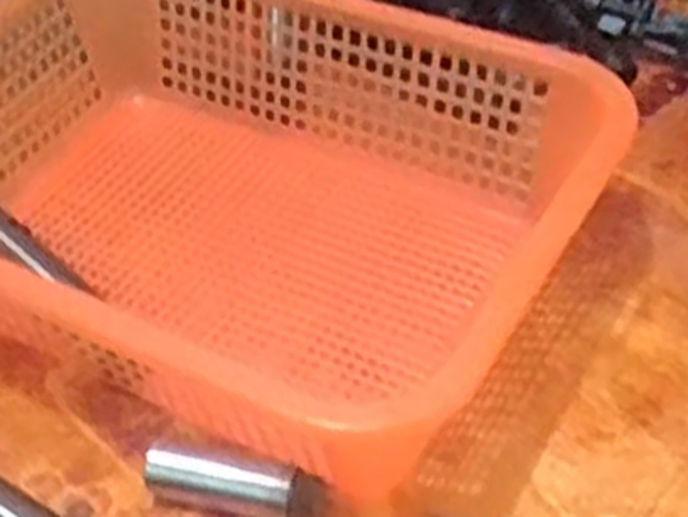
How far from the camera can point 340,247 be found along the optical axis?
1.991 ft

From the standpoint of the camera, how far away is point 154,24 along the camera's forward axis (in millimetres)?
667

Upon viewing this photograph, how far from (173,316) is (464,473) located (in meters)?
0.162

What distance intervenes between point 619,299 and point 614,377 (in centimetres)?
5.0

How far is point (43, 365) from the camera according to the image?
55.0 cm

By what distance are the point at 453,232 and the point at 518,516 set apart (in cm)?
17.3

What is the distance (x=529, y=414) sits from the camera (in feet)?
1.719

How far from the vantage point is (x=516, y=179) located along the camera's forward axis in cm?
59.9

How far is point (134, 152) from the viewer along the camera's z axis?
660mm

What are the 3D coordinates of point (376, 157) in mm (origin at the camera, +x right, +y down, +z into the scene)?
(17, -54, 633)

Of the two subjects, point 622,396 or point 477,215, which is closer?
point 622,396

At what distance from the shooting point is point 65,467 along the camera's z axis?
1.679ft

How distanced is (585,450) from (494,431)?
4.0 cm

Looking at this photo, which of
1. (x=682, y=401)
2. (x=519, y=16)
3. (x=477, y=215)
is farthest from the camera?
(x=519, y=16)

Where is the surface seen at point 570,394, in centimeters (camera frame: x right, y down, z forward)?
(10.3, 6.2, 53.0)

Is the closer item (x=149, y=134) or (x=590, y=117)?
(x=590, y=117)

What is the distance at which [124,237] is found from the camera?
0.612 metres

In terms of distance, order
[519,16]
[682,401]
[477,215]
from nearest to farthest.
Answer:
[682,401] → [477,215] → [519,16]

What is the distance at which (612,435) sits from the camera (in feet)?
1.684

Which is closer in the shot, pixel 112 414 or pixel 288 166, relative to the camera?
pixel 112 414

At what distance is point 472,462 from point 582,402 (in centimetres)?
5.9

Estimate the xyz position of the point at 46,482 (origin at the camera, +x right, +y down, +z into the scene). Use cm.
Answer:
(-13.1, 9.8, 50.6)

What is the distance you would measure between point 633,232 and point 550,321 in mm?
80
